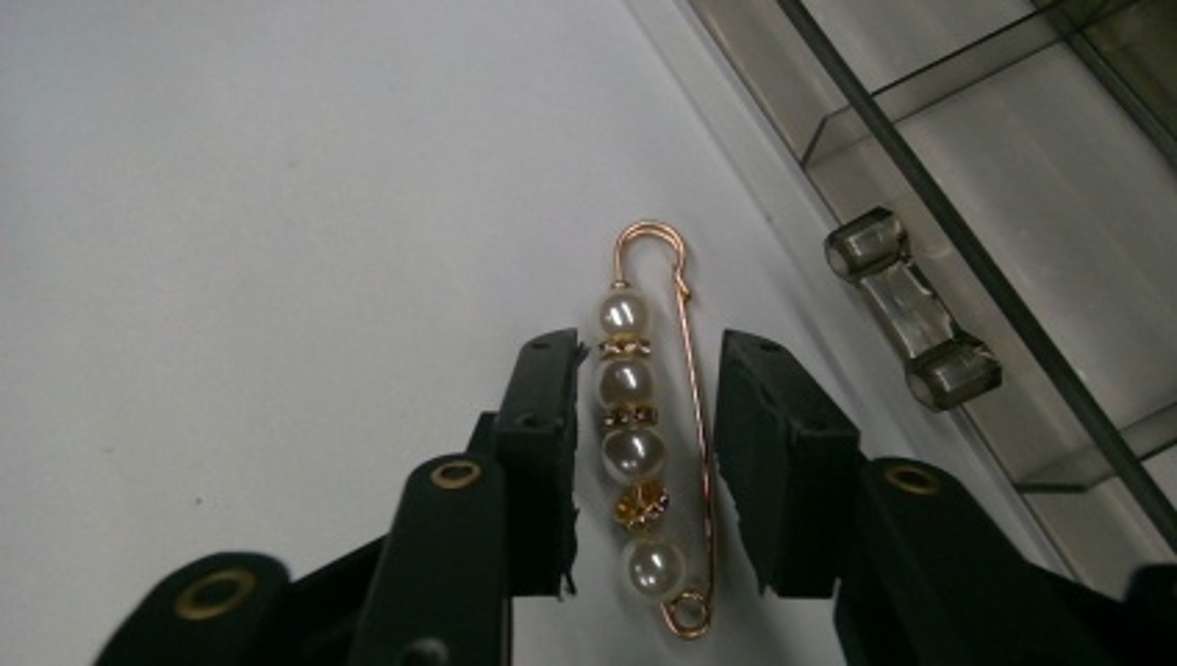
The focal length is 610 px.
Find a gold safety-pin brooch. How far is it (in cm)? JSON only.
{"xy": [648, 445], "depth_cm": 10.4}
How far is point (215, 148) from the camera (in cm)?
13.7
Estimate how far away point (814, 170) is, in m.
0.124
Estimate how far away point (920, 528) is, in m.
0.057
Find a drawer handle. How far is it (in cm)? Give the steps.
Position in the image: (914, 306)
Edges: (848, 222), (969, 397)
Size in pixels = √((969 − 848)² + (397 − 222)²) = 213 px
Actual size ≈ 3.4 cm
Depth = focal length × actual size ÷ size in pixels = 610 × 3.4 ÷ 213 = 9.7 cm
